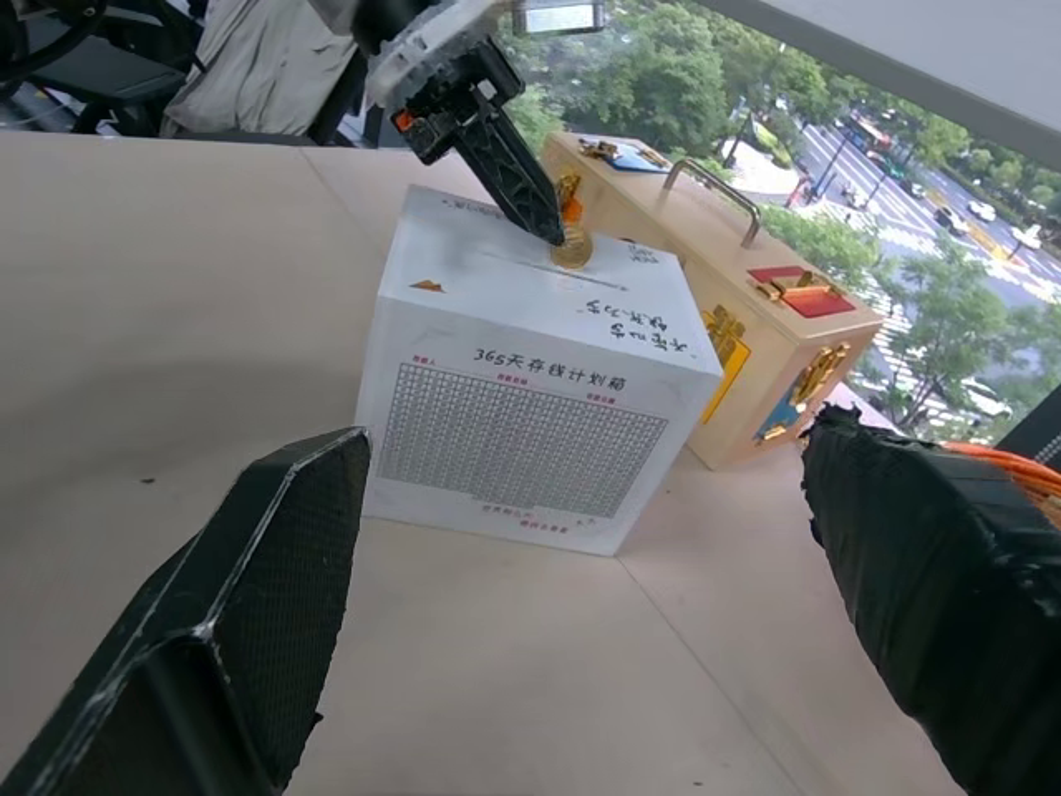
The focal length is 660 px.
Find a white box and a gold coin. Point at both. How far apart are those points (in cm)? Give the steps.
White box: at (523, 430), depth ≈ 31.2 cm
Gold coin: at (571, 252), depth ≈ 33.4 cm
Offset across the image ≈ 9.2 cm
Depth offset = 33.4 - 31.2 = 2.2 cm
Straight-line distance = √(offset across the image² + depth offset²) = √(9.2² + 2.2²) = 9.5 cm
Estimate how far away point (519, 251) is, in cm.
32.4
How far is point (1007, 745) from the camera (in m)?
0.063
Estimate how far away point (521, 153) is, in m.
0.311
